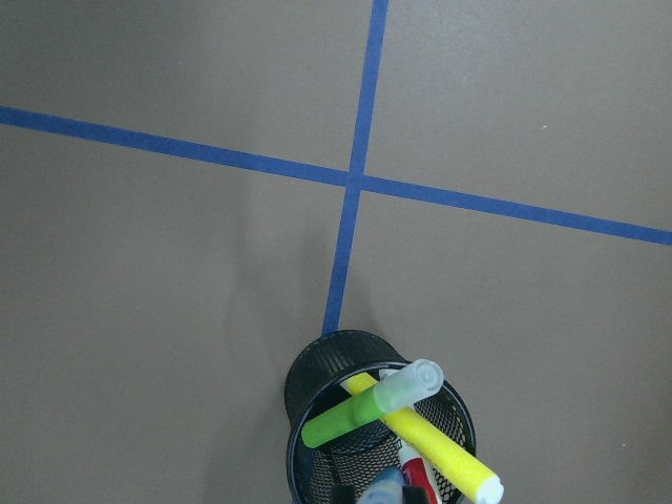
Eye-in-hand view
Q1. Calculate the distance from the point at column 285, row 316 to the point at column 26, row 119. [m] No need to be exact. Return JSON.
A1. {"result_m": 0.19}

Q2. Please report the distance between the lens and the point at column 259, row 67. [m] No need to be exact. Return JSON.
A2. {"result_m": 0.31}

Q3. Is the point at column 105, row 303 at a shallower depth than the point at column 569, row 443? Return JSON.
A3. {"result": true}

Q4. How far back from the lens is the point at column 26, row 119? [m] No need to be exact. Return JSON.
A4. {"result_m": 0.29}

Q5. how far is the point at column 267, row 111 from the point at column 259, row 67 in real life
[m] No need to be exact. Return JSON.
A5. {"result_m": 0.03}

Q6. Tell me the distance between the camera and the point at column 285, row 316. [m] No need to be exact. Return JSON.
A6. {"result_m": 0.31}

